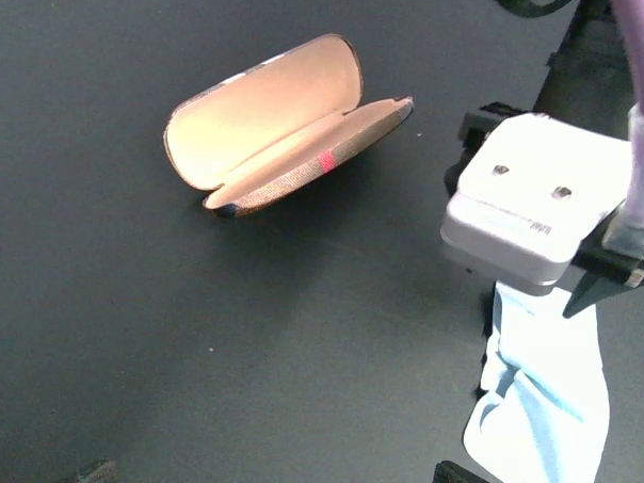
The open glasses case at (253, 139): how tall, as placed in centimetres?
5.3 centimeters

